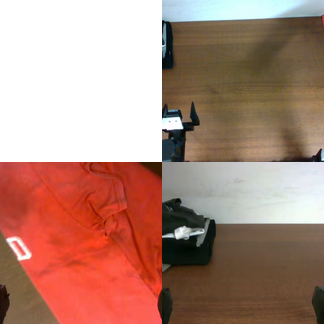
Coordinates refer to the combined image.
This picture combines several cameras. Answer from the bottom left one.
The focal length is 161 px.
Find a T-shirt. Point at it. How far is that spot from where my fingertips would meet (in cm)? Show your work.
Where the fingertips would meet: pixel (82, 294), depth ≈ 9.5 cm
T-shirt: pixel (94, 245), depth ≈ 26.6 cm
Ahead = object depth − fingertip depth = 26.6 − 9.5 = 17.1 cm
Right of the fingertips ≈ 1.9 cm
Down from the fingertips ≈ -1.7 cm
Total distance = √(ahead² + right² + down²) = √(17.1² + 1.9² + (-1.7)²) = 17.3 cm
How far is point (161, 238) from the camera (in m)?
0.283
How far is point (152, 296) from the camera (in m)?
0.264
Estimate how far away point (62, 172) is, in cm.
28.1
